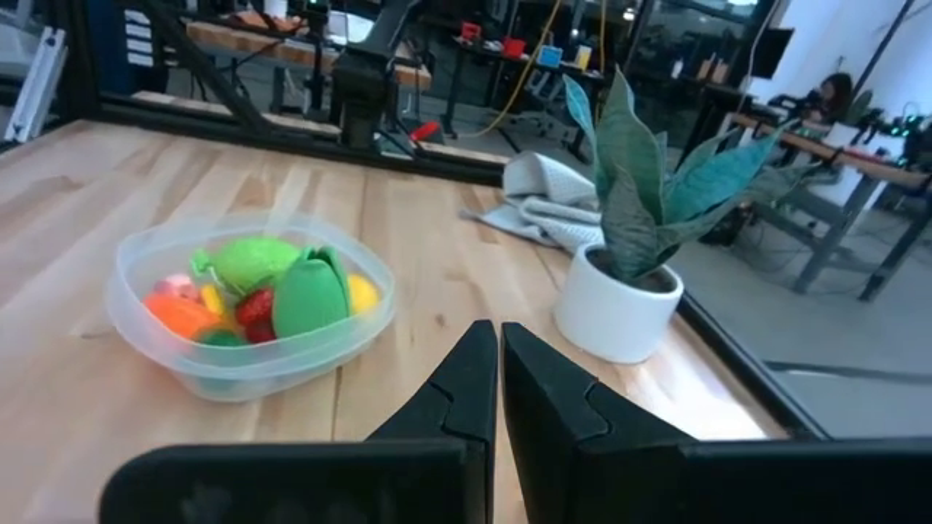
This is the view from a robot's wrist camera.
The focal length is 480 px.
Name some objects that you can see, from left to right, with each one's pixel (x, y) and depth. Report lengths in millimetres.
- orange toy carrot: [185, 318], 289 mm
- yellow toy fruit: [211, 297], 319 mm
- clear plastic bowl: [217, 374], 269 mm
- green toy vegetable: [223, 336], 289 mm
- green toy vegetable: [242, 265], 340 mm
- red toy strawberry: [257, 307], 317 mm
- red toy strawberry: [261, 332], 308 mm
- green toy vegetable: [312, 294], 299 mm
- yellow toy fruit: [364, 296], 348 mm
- gray cloth: [548, 203], 653 mm
- potted green plant: [619, 297], 395 mm
- black computer monitor: [771, 48], 3282 mm

